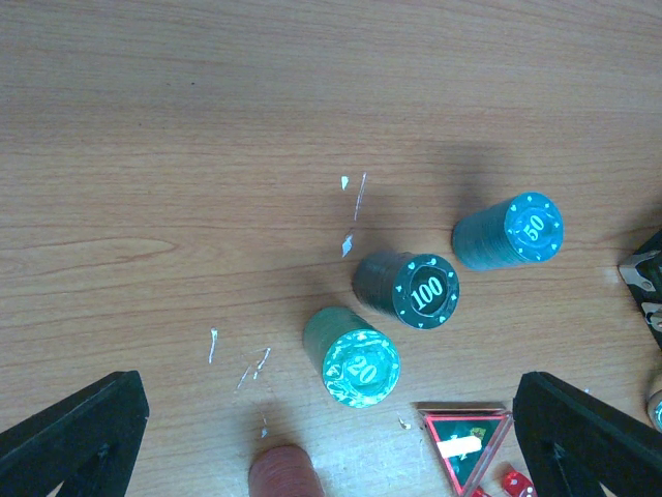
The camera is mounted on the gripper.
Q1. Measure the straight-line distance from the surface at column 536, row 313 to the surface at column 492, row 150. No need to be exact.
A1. 12 centimetres.

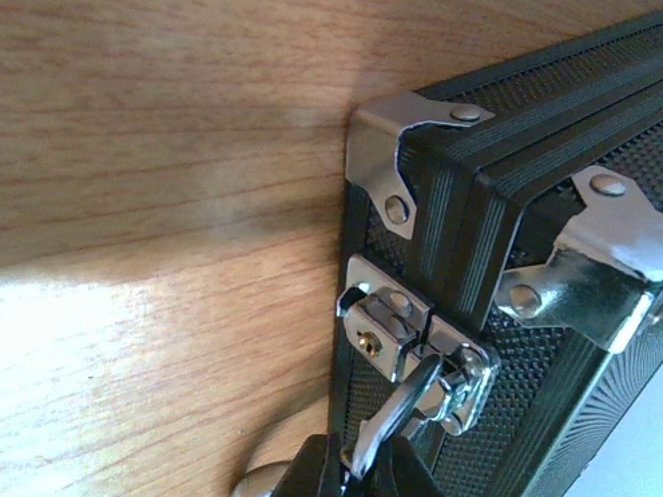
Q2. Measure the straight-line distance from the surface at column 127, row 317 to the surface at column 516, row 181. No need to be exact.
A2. 7 centimetres.

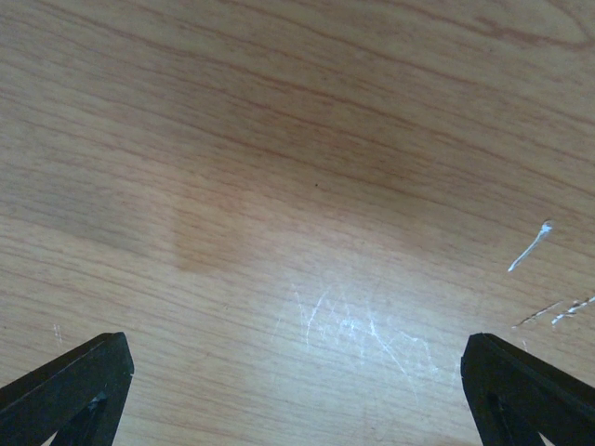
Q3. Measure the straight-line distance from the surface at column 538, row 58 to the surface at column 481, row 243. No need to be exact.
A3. 5 centimetres.

